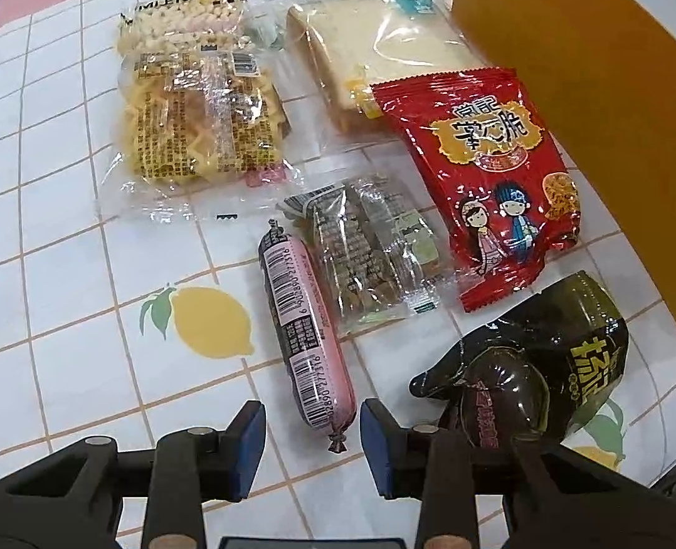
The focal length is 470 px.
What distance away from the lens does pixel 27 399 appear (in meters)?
0.17

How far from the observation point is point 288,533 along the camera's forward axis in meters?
0.16

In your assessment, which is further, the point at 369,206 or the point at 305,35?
the point at 305,35

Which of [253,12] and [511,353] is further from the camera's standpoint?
[253,12]

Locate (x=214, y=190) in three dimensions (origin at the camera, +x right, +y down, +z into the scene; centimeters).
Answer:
(-6.0, -4.1, 22.2)

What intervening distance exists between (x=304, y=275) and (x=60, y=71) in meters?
0.24

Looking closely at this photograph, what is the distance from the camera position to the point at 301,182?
233 millimetres

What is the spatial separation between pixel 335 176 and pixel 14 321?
0.584 ft

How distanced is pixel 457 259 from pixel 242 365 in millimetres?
108

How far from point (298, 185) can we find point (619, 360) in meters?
0.17

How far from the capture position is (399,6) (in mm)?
279

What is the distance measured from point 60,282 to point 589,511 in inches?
8.94

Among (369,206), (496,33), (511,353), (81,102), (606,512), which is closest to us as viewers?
(606,512)

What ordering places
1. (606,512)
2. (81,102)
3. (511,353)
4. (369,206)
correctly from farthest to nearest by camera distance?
(81,102), (369,206), (511,353), (606,512)

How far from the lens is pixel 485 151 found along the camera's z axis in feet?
0.72

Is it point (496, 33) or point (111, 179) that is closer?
point (111, 179)

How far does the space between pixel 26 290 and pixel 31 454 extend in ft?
0.27

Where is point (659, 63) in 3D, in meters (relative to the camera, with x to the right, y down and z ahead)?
(0.167, -0.111, 0.182)

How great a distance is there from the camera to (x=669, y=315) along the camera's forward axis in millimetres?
227

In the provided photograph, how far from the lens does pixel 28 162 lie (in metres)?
0.23

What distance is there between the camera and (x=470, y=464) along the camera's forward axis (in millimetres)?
83

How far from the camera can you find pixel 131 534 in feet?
0.51

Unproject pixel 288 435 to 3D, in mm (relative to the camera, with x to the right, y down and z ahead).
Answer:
(-19, 65, 180)
